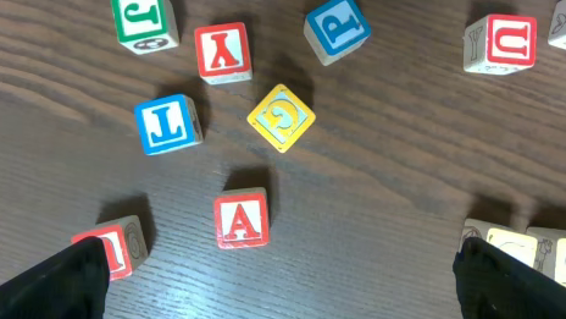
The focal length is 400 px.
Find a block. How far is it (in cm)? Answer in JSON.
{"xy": [337, 28], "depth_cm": 23.5}
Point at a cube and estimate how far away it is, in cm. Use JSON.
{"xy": [166, 115], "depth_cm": 23.1}
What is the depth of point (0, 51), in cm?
26.3
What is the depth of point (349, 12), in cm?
23.6
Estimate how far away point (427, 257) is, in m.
0.26
